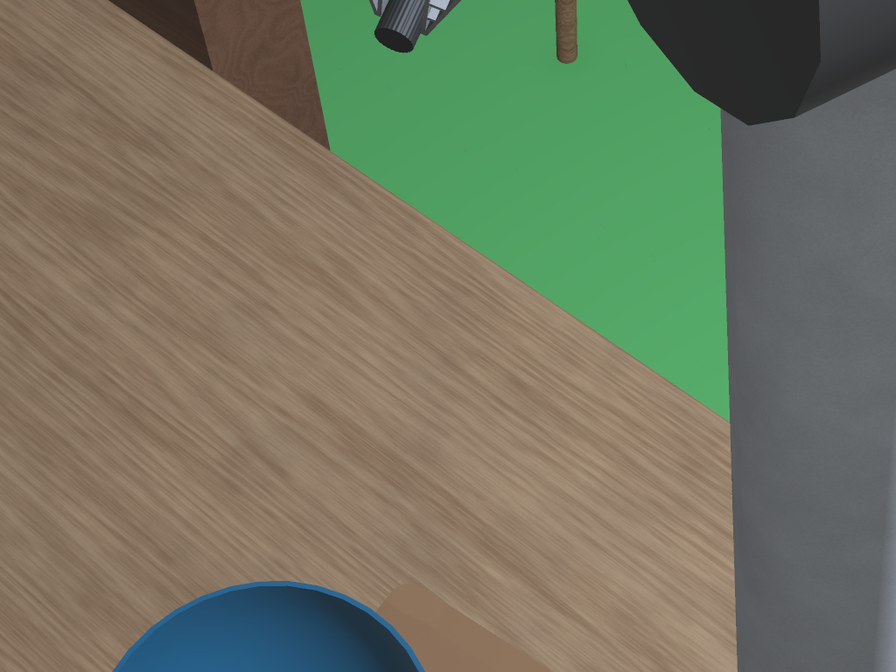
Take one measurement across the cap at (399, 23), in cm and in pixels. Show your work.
True span ≈ 1.9 cm
Endpoints: (379, 21), (420, 27)
Span in pixels = √((420 − 379)² + (27 − 21)²) = 41 px
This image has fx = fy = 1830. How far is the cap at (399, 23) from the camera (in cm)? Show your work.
Depth = focal length × true span ÷ span in pixels = 1830 × 1.9 ÷ 41 = 84.8 cm
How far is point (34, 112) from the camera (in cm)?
130.0
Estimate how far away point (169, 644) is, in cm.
100.9
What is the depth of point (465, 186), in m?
2.348
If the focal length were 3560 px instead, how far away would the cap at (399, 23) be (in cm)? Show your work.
Depth = focal length × true span ÷ span in pixels = 3560 × 1.9 ÷ 41 = 165.0 cm
